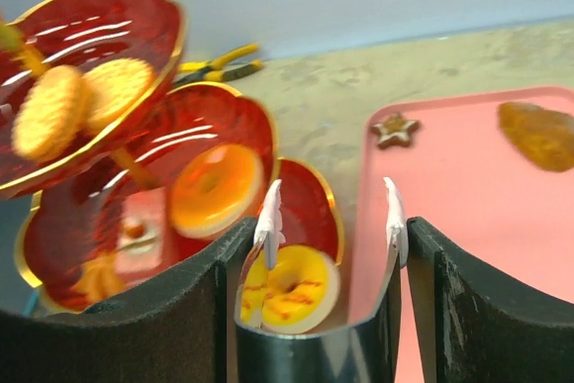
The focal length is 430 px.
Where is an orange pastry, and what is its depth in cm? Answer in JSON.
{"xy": [217, 189], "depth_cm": 27.9}
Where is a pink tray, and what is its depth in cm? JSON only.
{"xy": [540, 222], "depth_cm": 35.9}
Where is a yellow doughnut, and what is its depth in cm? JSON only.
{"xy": [296, 289], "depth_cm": 31.1}
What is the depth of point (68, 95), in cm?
19.9
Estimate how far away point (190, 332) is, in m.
0.076
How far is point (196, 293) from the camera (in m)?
0.083
